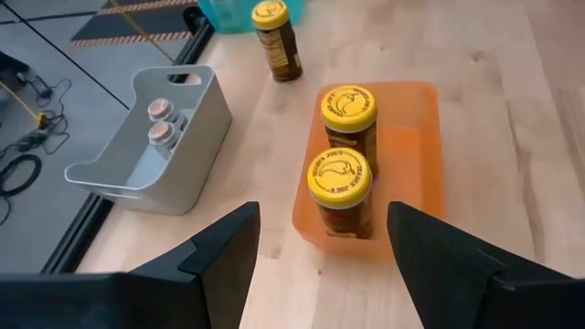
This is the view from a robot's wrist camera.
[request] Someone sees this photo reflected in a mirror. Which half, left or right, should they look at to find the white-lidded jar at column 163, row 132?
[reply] right
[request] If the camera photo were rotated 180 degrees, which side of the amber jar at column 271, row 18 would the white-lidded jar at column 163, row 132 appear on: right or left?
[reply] right
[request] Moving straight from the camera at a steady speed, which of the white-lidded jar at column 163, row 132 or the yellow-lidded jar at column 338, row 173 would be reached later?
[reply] the white-lidded jar
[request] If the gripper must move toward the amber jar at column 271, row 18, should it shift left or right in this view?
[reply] left
